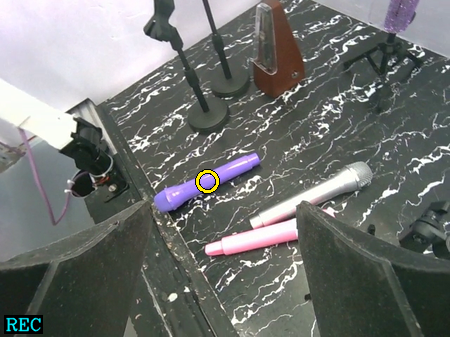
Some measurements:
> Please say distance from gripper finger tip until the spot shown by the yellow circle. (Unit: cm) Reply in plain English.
roughly 42.1 cm
